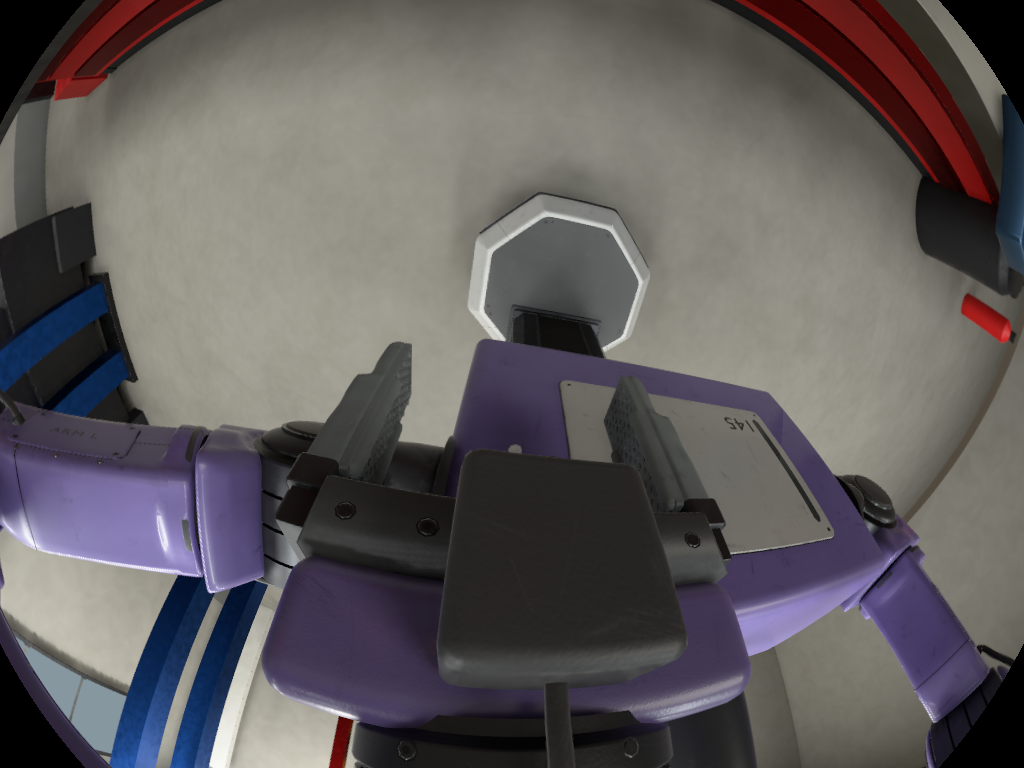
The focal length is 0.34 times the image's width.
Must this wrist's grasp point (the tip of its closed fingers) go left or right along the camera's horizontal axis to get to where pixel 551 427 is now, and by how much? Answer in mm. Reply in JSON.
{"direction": "right", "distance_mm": 23}

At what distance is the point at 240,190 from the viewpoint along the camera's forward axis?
89.1 cm

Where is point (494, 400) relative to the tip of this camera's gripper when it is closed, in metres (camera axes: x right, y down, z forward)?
(-0.012, 0.010, 0.065)

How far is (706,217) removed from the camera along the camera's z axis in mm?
948

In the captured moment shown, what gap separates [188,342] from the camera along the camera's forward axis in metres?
1.252

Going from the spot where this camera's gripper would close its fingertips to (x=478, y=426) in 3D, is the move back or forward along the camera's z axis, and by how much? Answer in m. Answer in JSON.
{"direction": "forward", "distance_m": 0.041}

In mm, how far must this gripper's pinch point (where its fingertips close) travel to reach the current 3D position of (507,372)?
98

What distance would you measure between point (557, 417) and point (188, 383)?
225.4 centimetres

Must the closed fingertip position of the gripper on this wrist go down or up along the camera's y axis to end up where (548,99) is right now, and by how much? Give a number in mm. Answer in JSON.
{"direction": "up", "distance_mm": 849}

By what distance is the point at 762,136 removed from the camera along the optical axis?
2.468ft

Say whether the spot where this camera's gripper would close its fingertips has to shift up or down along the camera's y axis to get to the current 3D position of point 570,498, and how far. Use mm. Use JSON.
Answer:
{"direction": "down", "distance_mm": 17}

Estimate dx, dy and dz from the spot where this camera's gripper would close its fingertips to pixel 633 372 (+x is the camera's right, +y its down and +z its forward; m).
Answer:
(0.106, -0.010, 0.134)

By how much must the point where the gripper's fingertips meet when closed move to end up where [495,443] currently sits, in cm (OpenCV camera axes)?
(-1.0, 3.3, 3.2)

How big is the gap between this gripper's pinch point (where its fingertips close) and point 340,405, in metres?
0.079

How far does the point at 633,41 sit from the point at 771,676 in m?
9.225

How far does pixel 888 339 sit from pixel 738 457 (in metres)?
2.167

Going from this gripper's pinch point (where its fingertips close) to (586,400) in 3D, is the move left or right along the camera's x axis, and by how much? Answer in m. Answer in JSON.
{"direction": "right", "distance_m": 0.051}

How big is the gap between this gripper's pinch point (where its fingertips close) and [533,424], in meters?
0.058

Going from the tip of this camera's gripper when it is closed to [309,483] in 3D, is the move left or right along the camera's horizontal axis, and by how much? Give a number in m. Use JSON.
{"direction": "left", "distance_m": 0.052}

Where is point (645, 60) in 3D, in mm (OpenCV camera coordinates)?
(412, -999, 677)
